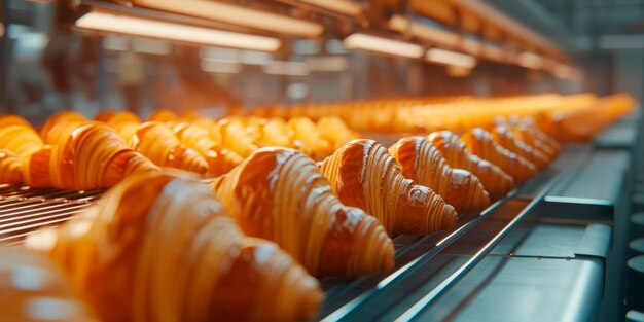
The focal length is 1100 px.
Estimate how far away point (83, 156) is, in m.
0.922
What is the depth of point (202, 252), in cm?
66.8
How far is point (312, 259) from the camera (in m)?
0.752
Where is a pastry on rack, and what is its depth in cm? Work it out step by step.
Location: (302, 215)
Opposite edges: (233, 170), (389, 266)
Apparent span = √((389 - 233)² + (266 - 170)²) = 183 px
Physical span ≈ 12.5 cm
Distance = focal length × physical span / apparent span = 1100 × 12.5 / 183 = 75.1 cm
